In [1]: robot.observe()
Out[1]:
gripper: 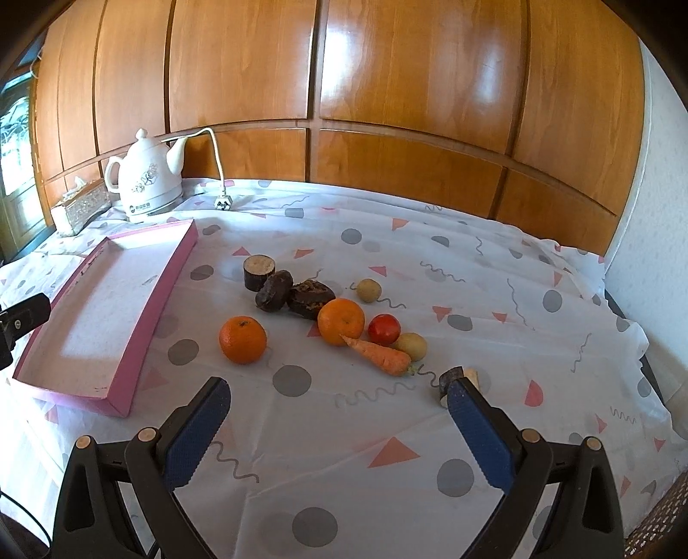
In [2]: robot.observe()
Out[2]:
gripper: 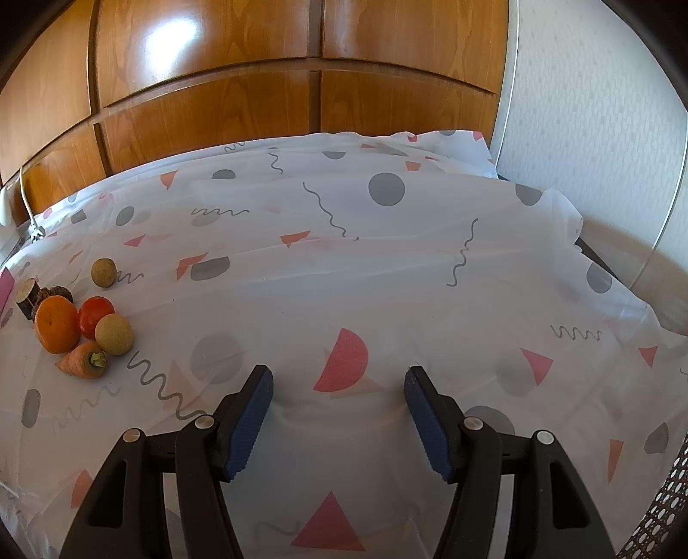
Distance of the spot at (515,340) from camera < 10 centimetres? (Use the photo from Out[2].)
no
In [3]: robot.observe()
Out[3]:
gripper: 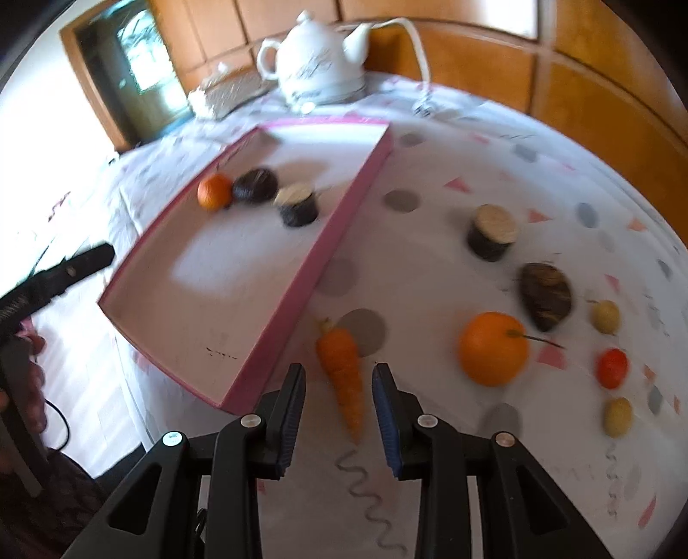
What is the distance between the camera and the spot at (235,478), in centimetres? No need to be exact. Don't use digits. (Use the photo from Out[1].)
thirteen centimetres
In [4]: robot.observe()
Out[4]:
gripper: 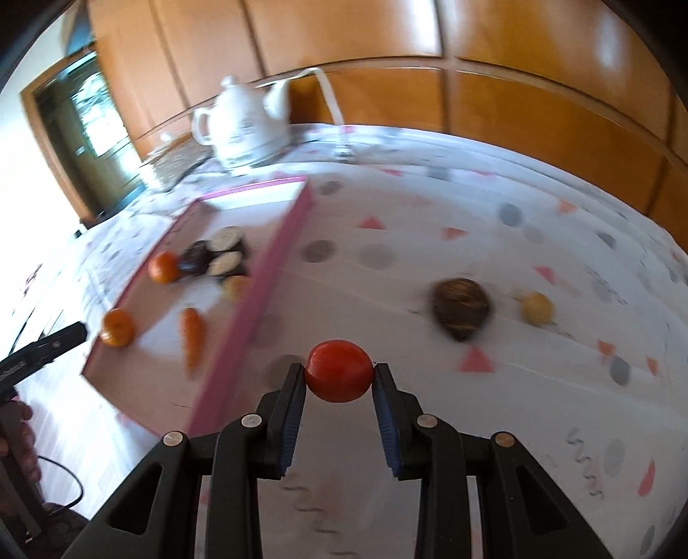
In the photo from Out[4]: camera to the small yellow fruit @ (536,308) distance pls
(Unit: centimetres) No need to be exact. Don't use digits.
sixteen centimetres
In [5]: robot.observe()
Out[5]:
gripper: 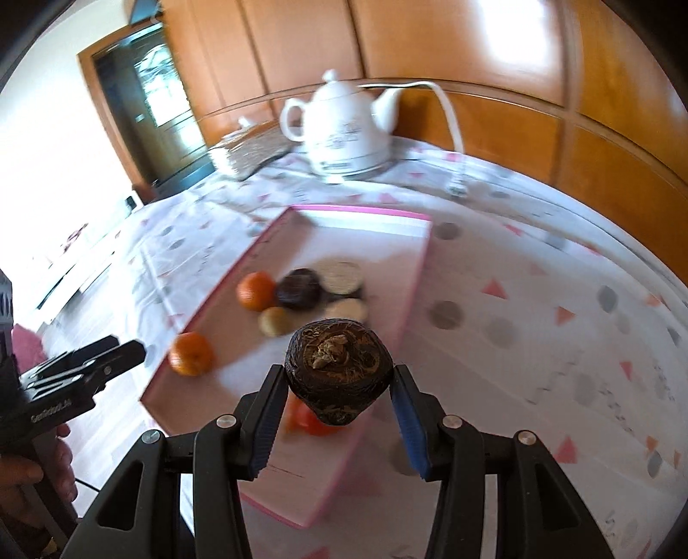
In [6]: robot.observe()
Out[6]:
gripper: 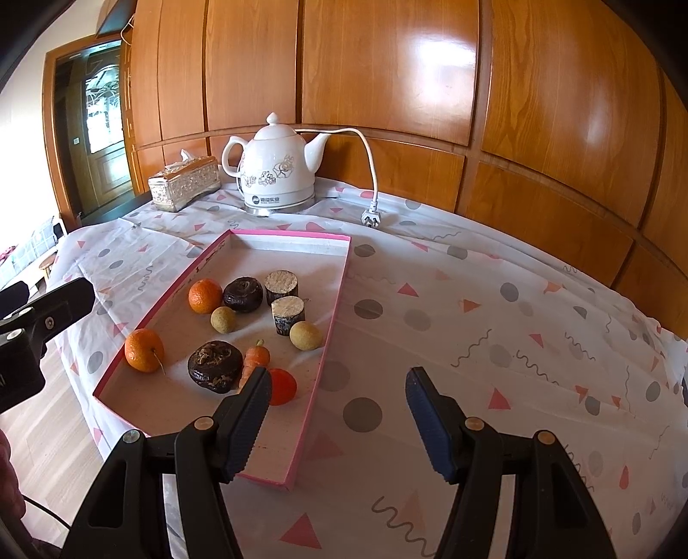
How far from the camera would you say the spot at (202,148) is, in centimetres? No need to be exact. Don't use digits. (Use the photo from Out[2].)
thirty-three centimetres
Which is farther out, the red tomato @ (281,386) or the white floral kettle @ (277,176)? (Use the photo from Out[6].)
the white floral kettle
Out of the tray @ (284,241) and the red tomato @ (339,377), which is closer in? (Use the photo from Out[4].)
the red tomato
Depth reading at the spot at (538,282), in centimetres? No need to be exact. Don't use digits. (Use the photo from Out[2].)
eighteen centimetres
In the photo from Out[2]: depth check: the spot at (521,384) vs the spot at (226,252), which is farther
the spot at (226,252)
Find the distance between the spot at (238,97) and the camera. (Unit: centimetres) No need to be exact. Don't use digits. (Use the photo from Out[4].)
thirty-four centimetres
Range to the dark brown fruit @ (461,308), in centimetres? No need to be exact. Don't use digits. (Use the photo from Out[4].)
sixteen centimetres
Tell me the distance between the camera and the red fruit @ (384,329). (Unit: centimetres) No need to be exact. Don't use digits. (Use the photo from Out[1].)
twenty-three centimetres
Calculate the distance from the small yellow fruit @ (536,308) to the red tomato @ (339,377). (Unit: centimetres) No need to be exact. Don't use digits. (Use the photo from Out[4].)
sixteen centimetres
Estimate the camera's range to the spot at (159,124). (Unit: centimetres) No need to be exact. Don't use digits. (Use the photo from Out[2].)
twenty-eight centimetres
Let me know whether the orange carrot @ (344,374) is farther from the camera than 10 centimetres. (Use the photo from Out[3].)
yes
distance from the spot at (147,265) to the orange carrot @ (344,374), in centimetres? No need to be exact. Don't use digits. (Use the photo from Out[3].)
twenty-two centimetres
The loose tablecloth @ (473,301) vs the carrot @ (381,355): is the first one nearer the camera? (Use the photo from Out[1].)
no
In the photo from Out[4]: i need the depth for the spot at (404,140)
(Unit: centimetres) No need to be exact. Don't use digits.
thirty-six centimetres
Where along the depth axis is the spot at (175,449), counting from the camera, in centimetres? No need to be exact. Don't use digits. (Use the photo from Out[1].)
six centimetres
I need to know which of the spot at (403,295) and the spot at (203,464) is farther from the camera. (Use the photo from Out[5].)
the spot at (403,295)
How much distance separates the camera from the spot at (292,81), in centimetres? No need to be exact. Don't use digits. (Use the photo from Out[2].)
thirty centimetres
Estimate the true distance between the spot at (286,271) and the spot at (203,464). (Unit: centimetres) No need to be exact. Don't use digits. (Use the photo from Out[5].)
twenty-five centimetres
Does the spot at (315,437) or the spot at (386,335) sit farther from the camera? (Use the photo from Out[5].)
the spot at (386,335)
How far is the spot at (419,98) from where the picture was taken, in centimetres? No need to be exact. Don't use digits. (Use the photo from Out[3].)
thirty-three centimetres
